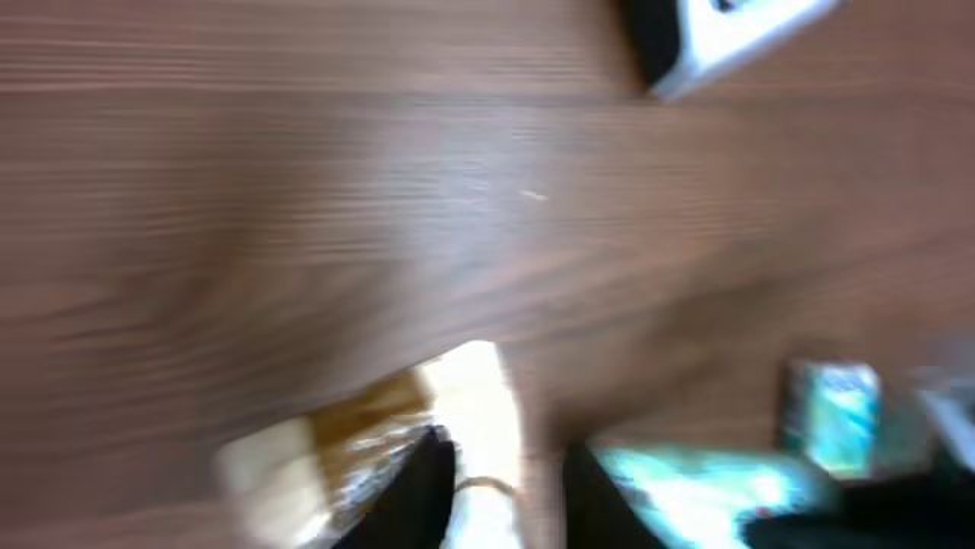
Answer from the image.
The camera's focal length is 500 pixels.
Prompt: Looking through the wrist camera, on which side of the gripper would you not find the white barcode scanner located at (716, 31): right or left?
Response: Left.

Prompt: If the tan label located at (381, 435) were removed, would the number of items to the left of the gripper, from the camera's view, go down?
Response: Yes.

Prompt: To make the white barcode scanner located at (716, 31)'s bounding box enclose the tan label located at (381, 435) as well, do you extend it on the right or left side?
Response: Left.

